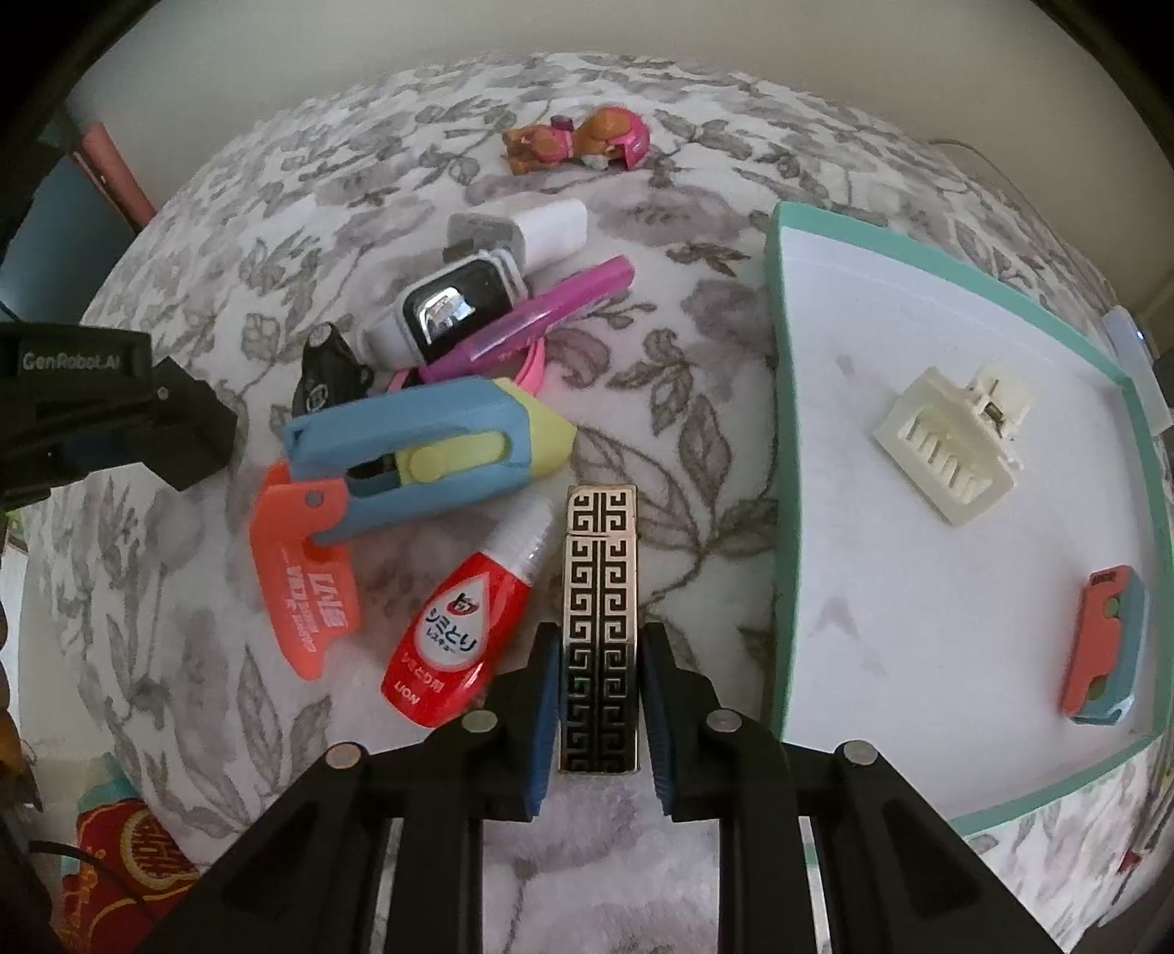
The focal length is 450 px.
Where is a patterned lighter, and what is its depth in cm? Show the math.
Location: (601, 693)
Opposite edges: (562, 628), (636, 629)
Apparent size = sqrt((636 - 562)^2 + (629 - 628)^2) = 74 px
Real size: about 1.9 cm
Distance = focal length * real size / apparent size = 450 * 1.9 / 74 = 11.6 cm
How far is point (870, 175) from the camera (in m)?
0.20
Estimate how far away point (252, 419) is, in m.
0.16
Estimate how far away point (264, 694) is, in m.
0.13
